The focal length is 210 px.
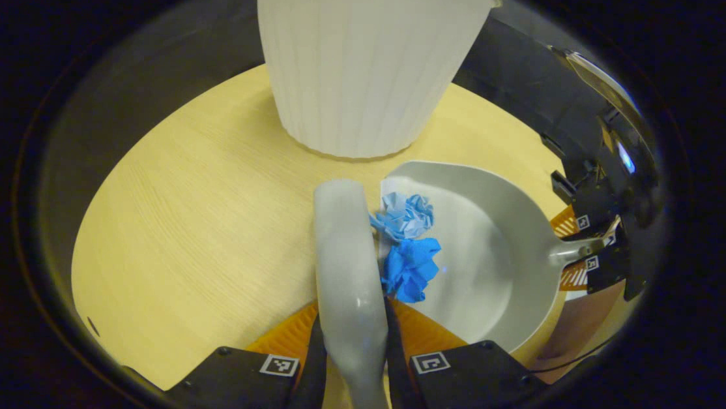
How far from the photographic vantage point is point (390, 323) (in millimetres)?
103

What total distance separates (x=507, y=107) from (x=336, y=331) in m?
0.932

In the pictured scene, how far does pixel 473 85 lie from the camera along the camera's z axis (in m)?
0.584

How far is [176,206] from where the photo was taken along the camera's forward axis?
14.7 cm

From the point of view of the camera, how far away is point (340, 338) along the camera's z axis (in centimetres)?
9.0

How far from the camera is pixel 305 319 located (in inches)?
4.25

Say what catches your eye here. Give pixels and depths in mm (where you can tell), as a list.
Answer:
- pale yellow wood-grain worktop (197, 233)
- grey plastic dustpan (489, 245)
- white ribbed plastic garbage bin (359, 57)
- small grey plastic broom (347, 258): 115 mm
- light blue wad (406, 212)
- darker blue wad (414, 269)

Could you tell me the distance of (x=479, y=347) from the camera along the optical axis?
0.062 m

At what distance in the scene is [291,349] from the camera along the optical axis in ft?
0.244

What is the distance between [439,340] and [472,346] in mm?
21

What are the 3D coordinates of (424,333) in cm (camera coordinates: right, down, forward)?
(3.5, 7.9, 9.0)

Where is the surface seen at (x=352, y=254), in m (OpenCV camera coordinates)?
(-0.006, 0.033, 0.117)

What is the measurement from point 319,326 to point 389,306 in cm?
4.8

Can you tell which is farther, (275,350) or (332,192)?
(332,192)

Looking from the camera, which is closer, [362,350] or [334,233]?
[362,350]

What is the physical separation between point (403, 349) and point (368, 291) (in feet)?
0.141

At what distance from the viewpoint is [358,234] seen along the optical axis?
0.126m

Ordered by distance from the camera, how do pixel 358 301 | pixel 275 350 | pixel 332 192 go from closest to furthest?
pixel 275 350 → pixel 358 301 → pixel 332 192
